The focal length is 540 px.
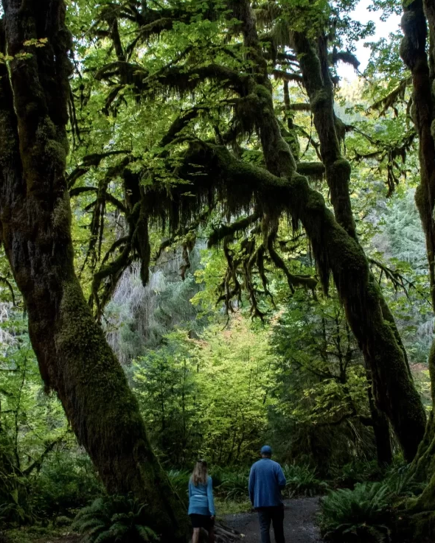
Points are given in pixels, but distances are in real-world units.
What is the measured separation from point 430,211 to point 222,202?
12.9 feet

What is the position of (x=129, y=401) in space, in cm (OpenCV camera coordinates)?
(-115, 168, 720)

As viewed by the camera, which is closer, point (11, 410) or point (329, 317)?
point (11, 410)

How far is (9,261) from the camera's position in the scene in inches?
304

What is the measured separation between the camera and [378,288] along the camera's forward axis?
1066cm

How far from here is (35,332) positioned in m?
7.48

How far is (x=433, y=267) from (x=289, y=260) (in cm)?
577

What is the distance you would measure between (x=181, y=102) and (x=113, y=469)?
24.1 feet

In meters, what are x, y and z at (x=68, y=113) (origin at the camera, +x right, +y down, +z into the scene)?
(-2.66, -2.82, 9.51)

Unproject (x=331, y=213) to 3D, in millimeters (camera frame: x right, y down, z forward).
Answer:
(2177, -1117, 10201)

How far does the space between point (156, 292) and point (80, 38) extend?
13327mm

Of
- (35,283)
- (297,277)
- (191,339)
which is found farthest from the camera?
(191,339)

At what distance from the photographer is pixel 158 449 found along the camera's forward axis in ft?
48.4

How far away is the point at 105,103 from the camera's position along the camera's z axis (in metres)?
10.6

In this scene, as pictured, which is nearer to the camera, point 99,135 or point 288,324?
point 99,135

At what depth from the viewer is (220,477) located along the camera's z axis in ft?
45.4

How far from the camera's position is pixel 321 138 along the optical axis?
1150 centimetres

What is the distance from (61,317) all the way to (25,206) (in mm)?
1678

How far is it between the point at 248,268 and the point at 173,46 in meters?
5.32

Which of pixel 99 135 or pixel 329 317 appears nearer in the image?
pixel 99 135

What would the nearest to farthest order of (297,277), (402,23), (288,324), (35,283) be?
(35,283), (402,23), (297,277), (288,324)

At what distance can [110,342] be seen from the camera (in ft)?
75.0

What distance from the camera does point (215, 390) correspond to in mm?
16753
